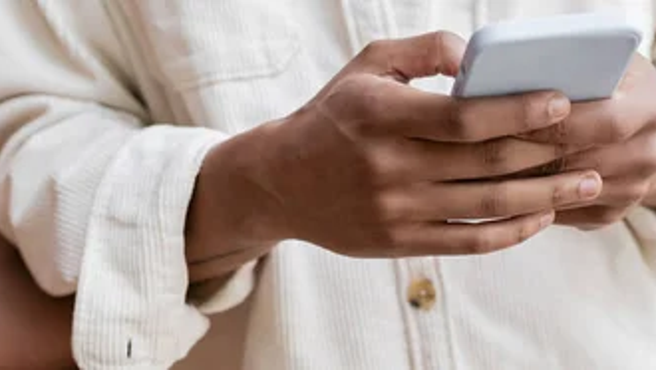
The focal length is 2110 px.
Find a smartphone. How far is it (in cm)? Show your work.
Location: (549, 56)
Edge pixels: (460, 68), (639, 42)
Size in the image = sqrt((639 - 460)^2 + (68 - 42)^2) = 181 px
Real size: about 9.5 cm
Depth = focal length * real size / size in the image = 2110 * 9.5 / 181 = 110.7 cm
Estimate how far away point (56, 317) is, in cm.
149.2
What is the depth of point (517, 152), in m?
1.191
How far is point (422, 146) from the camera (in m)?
1.189
